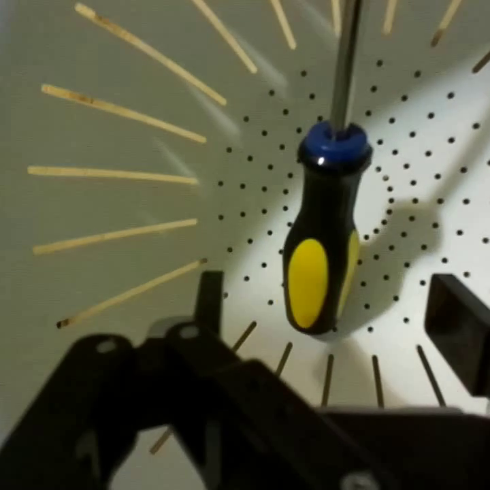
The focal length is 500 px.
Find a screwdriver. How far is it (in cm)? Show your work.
Position in the image: (320, 249)
Endpoints: (300, 162), (364, 171)
Span in pixels = √((364 − 300)² + (171 − 162)²) = 65 px
Actual span ≈ 2.2 cm
Depth = focal length × actual span / span in pixels = 500 × 2.2 / 65 = 16.9 cm
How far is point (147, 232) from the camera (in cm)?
22.0
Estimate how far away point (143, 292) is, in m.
0.215
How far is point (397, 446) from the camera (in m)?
0.087
